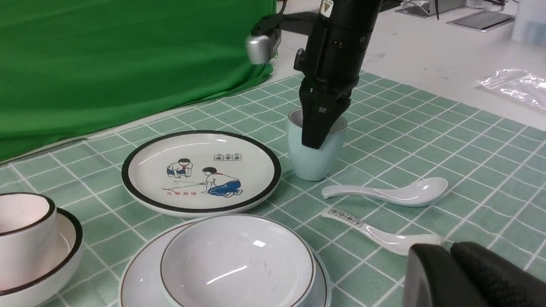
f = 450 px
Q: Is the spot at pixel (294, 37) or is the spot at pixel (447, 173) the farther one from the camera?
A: spot at pixel (294, 37)
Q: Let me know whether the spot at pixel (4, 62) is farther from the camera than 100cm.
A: no
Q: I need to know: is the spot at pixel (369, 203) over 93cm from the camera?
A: no
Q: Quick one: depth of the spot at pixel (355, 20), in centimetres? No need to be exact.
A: 43
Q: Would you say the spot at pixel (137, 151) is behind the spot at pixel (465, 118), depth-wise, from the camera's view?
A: no
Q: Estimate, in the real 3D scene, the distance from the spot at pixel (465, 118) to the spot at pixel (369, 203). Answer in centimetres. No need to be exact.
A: 34
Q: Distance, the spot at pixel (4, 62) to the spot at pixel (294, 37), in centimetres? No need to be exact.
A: 74
